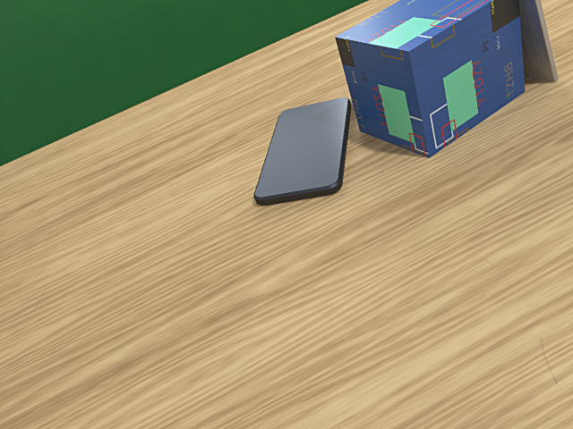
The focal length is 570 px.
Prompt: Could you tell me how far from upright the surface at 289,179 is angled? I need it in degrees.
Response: 90 degrees

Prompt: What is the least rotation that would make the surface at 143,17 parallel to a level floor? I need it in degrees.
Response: 90 degrees

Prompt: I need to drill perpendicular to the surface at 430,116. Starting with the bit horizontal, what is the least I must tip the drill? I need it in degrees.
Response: 0 degrees

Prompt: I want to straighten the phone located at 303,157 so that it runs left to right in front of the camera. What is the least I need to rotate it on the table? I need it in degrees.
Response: 81 degrees

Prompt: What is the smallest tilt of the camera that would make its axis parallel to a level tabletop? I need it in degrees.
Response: 34 degrees

